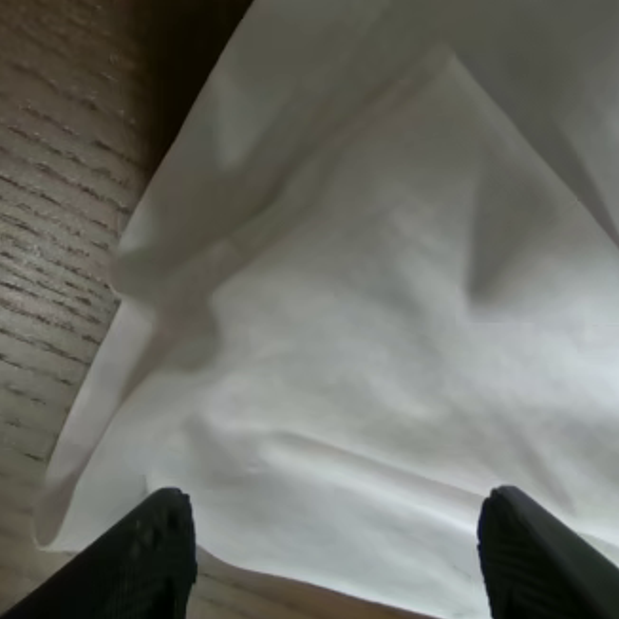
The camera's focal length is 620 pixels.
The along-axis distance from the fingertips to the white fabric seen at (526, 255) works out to 6 centimeters.
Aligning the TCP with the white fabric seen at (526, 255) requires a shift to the right.
